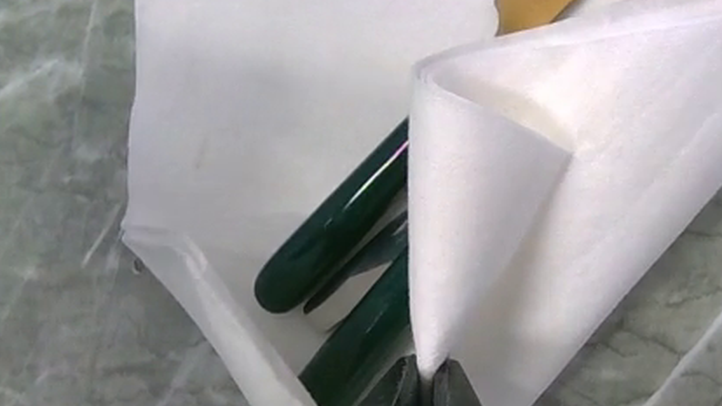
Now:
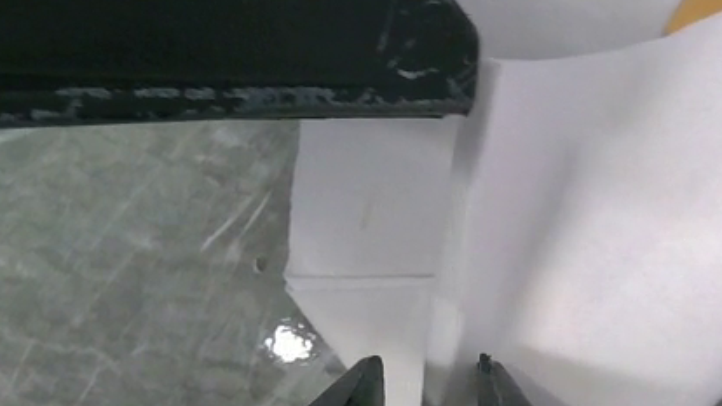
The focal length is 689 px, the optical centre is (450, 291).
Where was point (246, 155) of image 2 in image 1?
[108, 166]
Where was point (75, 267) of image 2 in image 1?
out of view
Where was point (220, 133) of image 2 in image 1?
[81, 151]
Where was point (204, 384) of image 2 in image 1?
[107, 394]
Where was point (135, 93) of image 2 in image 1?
moved
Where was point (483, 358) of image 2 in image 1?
moved
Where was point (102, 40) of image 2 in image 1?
moved
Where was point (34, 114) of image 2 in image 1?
moved
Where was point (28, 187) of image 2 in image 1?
out of view
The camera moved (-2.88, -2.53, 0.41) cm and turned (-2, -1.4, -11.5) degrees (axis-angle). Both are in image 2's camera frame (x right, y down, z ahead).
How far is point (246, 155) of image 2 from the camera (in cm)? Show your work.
Match in image 1: (108, 166)
Lens distortion: small
With the camera's turn undone = (108, 166) rotated by (2, 1.4, 11.5) degrees = (160, 79)
Parallax in x = 160 - 246 = -86 px
Pixels from centre = 160 - 450 = -290 px
Depth = (focal length * move right - pixels from centre * move ahead) / parallax = (689 * (-2.88) - (-290) * 0.41) / (-86) = (-1984.32 - (-118.9)) / (-86) = -1865.42 / (-86) = 21.7 cm
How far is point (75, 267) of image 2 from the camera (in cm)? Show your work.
Match in image 1: out of view, so can't triangulate
Estimated depth: about 23.6 cm
